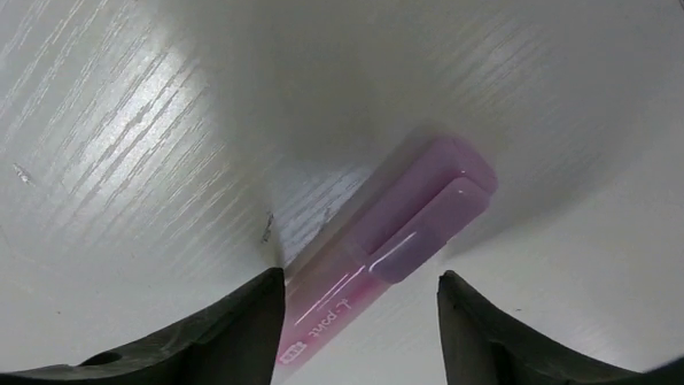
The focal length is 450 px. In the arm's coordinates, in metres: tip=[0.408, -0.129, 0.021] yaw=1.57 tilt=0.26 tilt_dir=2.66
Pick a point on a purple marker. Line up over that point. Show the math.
Purple marker: pixel (385, 249)
Going straight down, the gripper lands at: (359, 281)
Gap right in the image ≈ 0.007 m
Gap up in the image ≈ 0.022 m
Image right, in the arm's axes = (cos(yaw), sin(yaw)) = (cos(1.57), sin(1.57)) = (0.001, 1.000)
Image up, in the arm's axes = (-sin(yaw), cos(yaw)) = (-1.000, 0.001)
Move = gap right × image right + gap up × image up = 0.007 × (0.001, 1.000) + 0.022 × (-1.000, 0.001) = (-0.022, 0.007) m
Target = tip + move = (0.408, -0.129) + (-0.022, 0.007) = (0.386, -0.122) m
Distance to move = √((-0.022)² + 0.007²) = 0.023 m
Lined up to begin with (within 0.02 m)? 0.023 ≥ 0.02, so no
